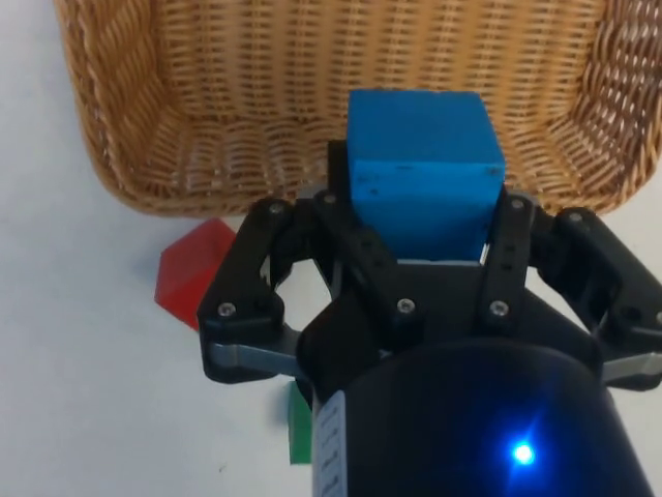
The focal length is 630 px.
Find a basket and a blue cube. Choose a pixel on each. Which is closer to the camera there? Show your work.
Basket: at (212, 100), depth ≈ 35.2 cm
Blue cube: at (426, 159), depth ≈ 17.3 cm
Depths: 17.3 < 35.2
Closer to the camera: blue cube
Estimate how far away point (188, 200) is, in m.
0.331
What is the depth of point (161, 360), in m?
0.504
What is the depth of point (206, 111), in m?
0.356
